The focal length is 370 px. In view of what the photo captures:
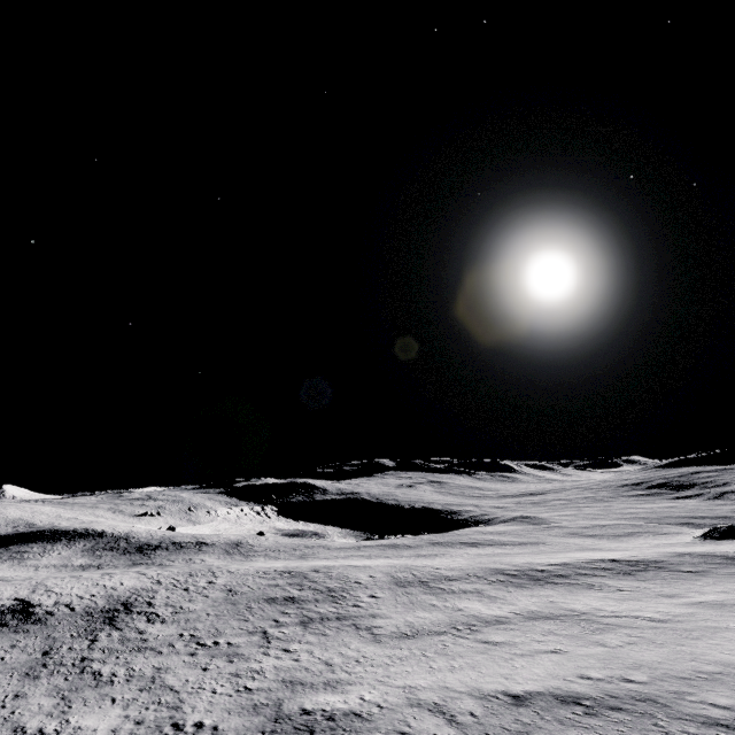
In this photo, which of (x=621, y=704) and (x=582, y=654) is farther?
(x=582, y=654)

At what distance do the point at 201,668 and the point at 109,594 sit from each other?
918 inches

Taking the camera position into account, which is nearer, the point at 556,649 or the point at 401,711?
the point at 401,711

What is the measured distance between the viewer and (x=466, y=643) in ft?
74.3

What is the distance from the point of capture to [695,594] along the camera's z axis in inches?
1172

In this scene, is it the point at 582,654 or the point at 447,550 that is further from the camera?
the point at 447,550

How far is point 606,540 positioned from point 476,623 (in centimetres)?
6474

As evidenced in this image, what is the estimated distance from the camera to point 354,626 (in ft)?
91.1

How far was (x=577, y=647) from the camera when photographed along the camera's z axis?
2011 centimetres

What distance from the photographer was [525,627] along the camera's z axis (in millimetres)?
24734

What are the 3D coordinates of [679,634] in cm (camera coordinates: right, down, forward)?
(1735, 1486, 2045)

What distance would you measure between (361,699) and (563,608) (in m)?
20.2

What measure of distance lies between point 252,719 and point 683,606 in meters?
29.6

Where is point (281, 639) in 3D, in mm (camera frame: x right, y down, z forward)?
(-6086, 19320, 26141)

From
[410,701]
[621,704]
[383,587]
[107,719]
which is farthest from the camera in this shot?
[383,587]

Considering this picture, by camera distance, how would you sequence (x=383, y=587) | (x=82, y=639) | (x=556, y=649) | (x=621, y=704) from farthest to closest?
1. (x=383, y=587)
2. (x=82, y=639)
3. (x=556, y=649)
4. (x=621, y=704)

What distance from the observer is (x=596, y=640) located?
824 inches

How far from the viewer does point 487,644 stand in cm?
2212

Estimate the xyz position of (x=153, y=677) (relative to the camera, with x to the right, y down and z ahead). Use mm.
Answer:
(-12603, 18212, 21625)

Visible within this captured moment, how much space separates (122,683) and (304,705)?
12.3 m

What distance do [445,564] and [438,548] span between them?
28.6m

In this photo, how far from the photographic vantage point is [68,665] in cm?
2372

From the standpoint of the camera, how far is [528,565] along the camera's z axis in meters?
44.7
